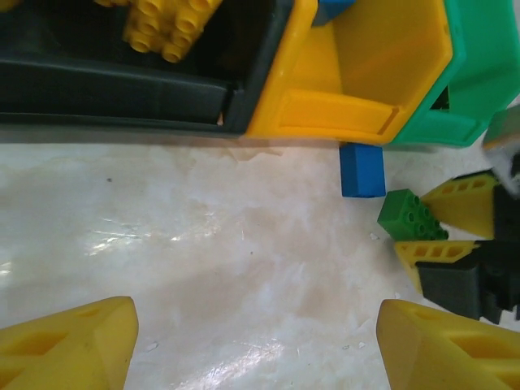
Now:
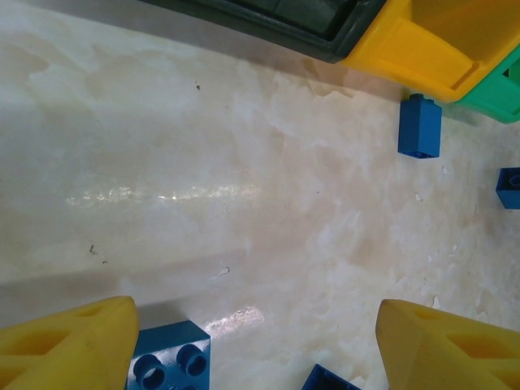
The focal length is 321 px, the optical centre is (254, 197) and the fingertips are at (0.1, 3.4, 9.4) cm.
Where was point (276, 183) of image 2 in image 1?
[202, 252]
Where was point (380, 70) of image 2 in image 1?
[289, 134]
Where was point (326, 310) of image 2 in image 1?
[275, 368]
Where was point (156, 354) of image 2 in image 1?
out of view
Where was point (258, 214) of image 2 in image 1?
[185, 284]
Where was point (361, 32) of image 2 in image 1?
[252, 111]
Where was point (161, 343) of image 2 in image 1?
out of view
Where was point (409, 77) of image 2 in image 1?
[325, 133]
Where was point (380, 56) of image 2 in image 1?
[282, 124]
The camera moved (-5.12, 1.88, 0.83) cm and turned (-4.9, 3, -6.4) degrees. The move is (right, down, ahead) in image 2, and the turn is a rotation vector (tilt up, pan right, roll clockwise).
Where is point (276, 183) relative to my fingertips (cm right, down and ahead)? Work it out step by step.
In image 1: (202, 252)
Lens distortion: small
Without the rotation = (202, 252) rotated by (4.9, -3, 6.4) degrees = (181, 218)
Parallax in x = 181 - 276 = -95 px
Pixels from centre = 181 - 254 = -73 px
Depth = (focal length · move right - pixels from centre · move ahead) / parallax = (321 · (-5.12) - (-73) · 0.83) / (-95) = (-1643.52 - (-60.59)) / (-95) = -1582.93 / (-95) = 16.7 cm
Right of the camera = (x - centre x) · depth / focal length = (276 - 254) · 16.7 / 321 = 1.1 cm
Down from the camera = (y - centre y) · depth / focal length = (183 - 197) · 16.7 / 321 = -0.7 cm
From the fingertips = (right, down, depth) - fingertips = (1.1, -0.7, 16.7) - (0.1, 3.4, 9.4) = (1.0, -4.1, 7.3) cm
Between the fingers? no
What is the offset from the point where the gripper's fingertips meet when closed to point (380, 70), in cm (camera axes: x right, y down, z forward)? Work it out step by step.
In image 1: (289, 134)
Lens distortion: small
Without the rotation = (289, 134) rotated by (4.9, -3, 6.4) degrees = (281, 109)
Parallax in x = 281 - 380 = -99 px
Pixels from centre = 281 - 254 = 27 px
Depth = (focal length · move right - pixels from centre · move ahead) / parallax = (321 · (-5.12) - 27 · 0.83) / (-99) = (-1643.52 - 22.41) / (-99) = -1665.93 / (-99) = 16.8 cm
Right of the camera = (x - centre x) · depth / focal length = (380 - 254) · 16.8 / 321 = 6.6 cm
Down from the camera = (y - centre y) · depth / focal length = (70 - 197) · 16.8 / 321 = -6.6 cm
From the fingertips = (right, down, depth) - fingertips = (6.6, -6.6, 16.8) - (0.1, 3.4, 9.4) = (6.5, -10.0, 7.4) cm
Between the fingers? no
